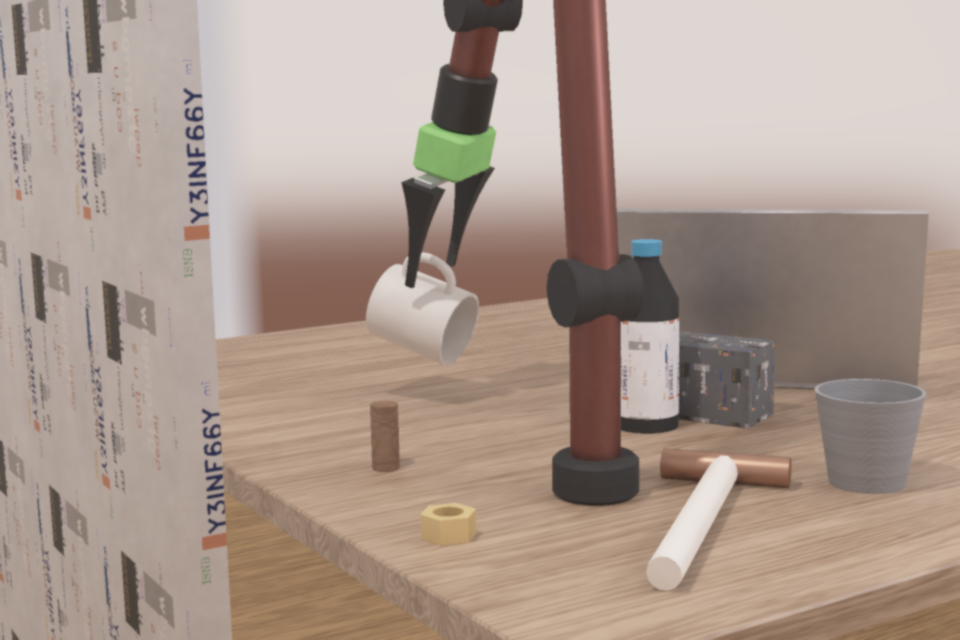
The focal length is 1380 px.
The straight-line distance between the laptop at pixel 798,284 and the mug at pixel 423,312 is 0.4 meters.
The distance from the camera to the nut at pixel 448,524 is 1.1 meters.
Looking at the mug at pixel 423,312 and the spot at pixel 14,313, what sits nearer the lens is the spot at pixel 14,313.
